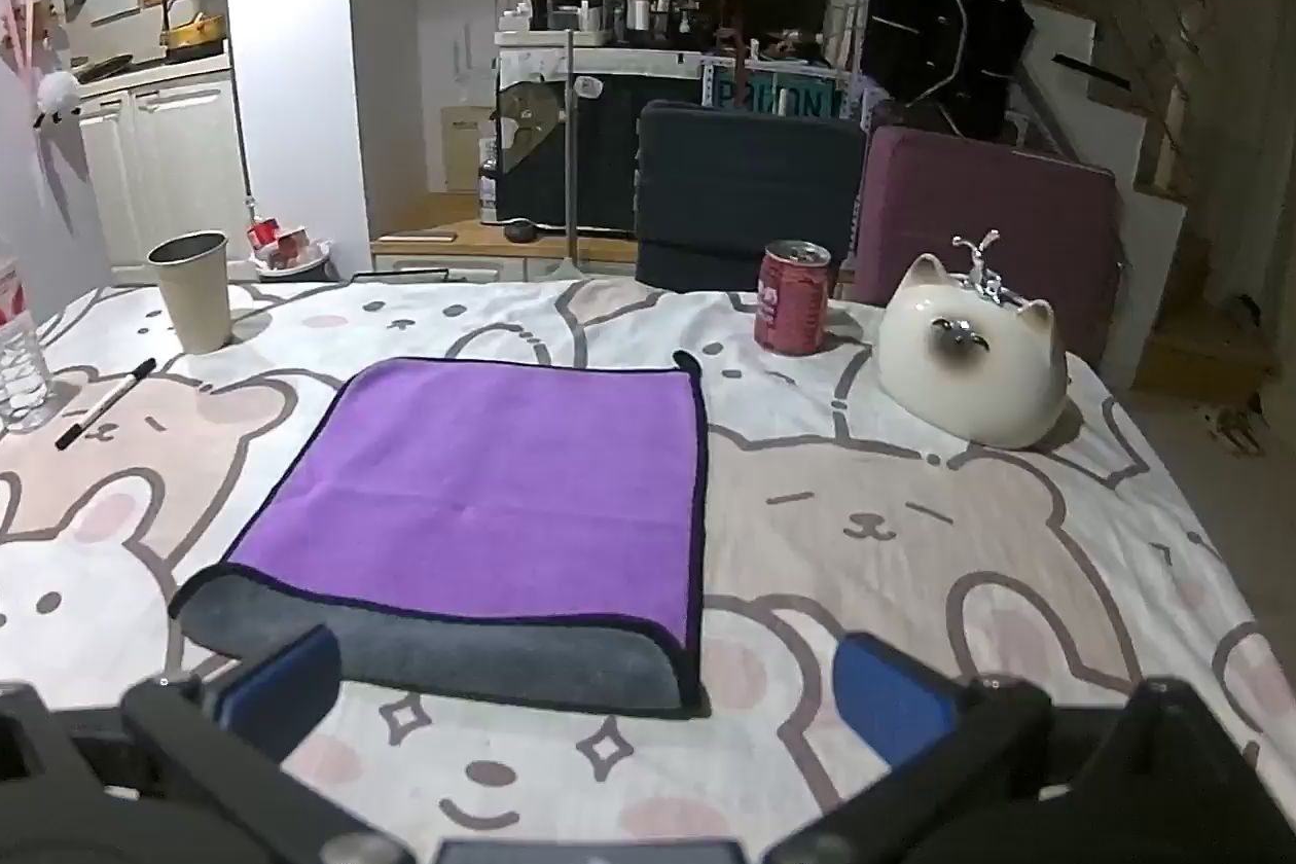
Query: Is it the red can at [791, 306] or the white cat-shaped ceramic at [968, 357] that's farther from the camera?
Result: red can
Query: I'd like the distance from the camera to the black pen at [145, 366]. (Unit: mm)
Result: 646
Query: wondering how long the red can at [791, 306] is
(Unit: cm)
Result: 10.4
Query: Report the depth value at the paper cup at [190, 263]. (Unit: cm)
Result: 61.5
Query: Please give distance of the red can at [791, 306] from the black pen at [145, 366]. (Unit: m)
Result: 0.606
